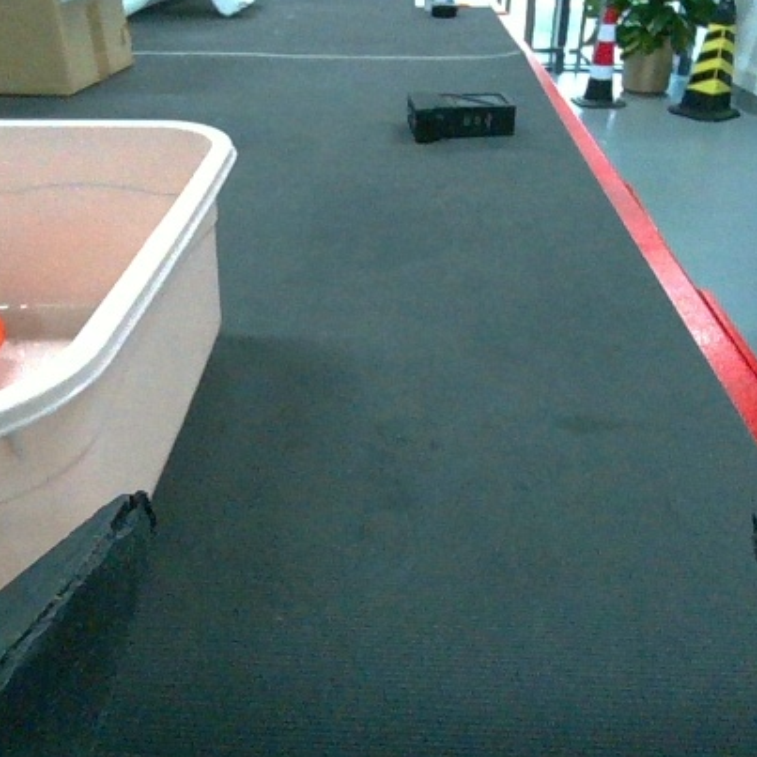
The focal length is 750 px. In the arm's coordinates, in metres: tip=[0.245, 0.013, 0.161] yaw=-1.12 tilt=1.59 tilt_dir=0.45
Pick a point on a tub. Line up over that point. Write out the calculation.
Tub: at (154, 280)
Where the gripper would land: below the image
Error right in the image ~ -0.111 m
Error up in the image ~ 0.223 m
Image right, in the arm's axes = (cos(yaw), sin(yaw)) = (cos(-1.12), sin(-1.12)) = (0.436, -0.900)
Image up, in the arm's axes = (-sin(yaw), cos(yaw)) = (0.900, 0.436)
Move = error right * image right + error up * image up = -0.111 * (0.436, -0.900) + 0.223 * (0.900, 0.436) = (0.152, 0.197) m
Goal = tip + move = (0.245, 0.013) + (0.152, 0.197) = (0.397, 0.210) m
Distance to move = sqrt(0.152**2 + 0.197**2) = 0.249 m
Already lined up (within 0.02 m)? 0.249 >= 0.02, so no
